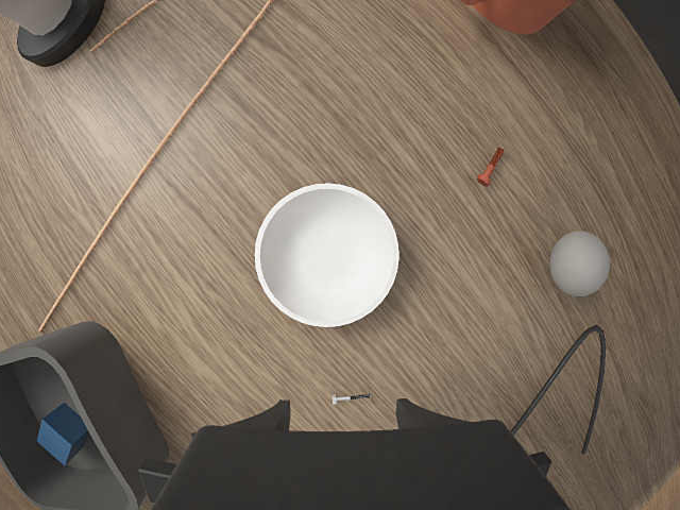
(1) How far sideways must you move the gripper to be aligned with the bolt at (490, 168)? I need it in millimetres. No need to be exact.
Solution: 100 right
(2) Tell me which is closer to the gripper: the cube at (63, 434) or the ball at (579, 264).
Solution: ball
(3) So is the bin at (99, 402) left of the fingers, or right of them?
Solution: left
